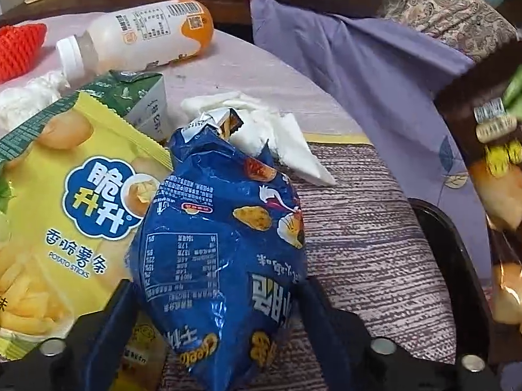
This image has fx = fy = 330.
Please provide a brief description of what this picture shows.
A dark gripper is positioned at a blue snack bag on a cluttered table, with a yellow potato sticks bag, a bottle lying on its side and crumpled white tissue nearby.

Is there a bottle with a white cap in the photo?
Yes, a bottle with a white cap is visible.

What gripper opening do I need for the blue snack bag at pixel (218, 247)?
around 5.9 cm

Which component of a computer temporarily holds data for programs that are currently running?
Random-access memory (RAM)

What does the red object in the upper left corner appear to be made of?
It appears to be made of foam netting.

